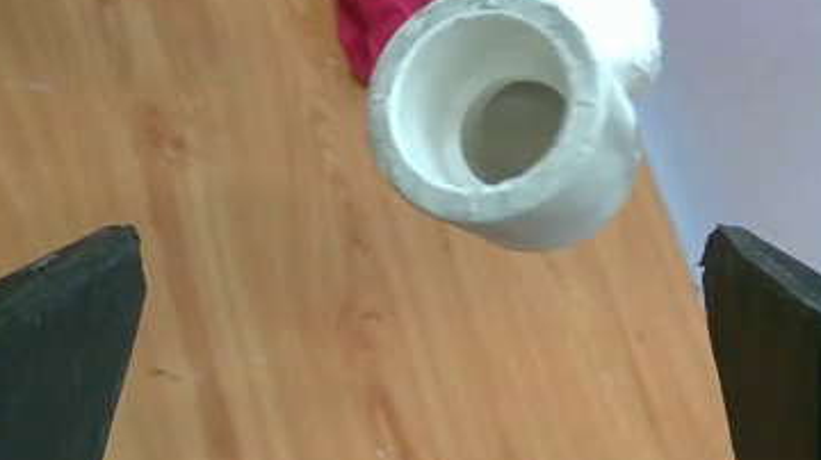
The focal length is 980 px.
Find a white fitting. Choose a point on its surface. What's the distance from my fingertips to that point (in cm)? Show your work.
Where the fingertips would meet: at (419, 253), depth ≈ 14.9 cm
White fitting: at (518, 62), depth ≈ 14.3 cm
Ahead = object depth − fingertip depth = 14.3 − 14.9 = -0.6 cm
Right of the fingertips ≈ 1.5 cm
Down from the fingertips ≈ -2.9 cm
Total distance = √(ahead² + right² + down²) = √((-0.6)² + 1.5² + (-2.9)²) = 3.3 cm
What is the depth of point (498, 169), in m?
0.144
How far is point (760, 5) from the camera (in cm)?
75.3
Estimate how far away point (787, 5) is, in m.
0.741
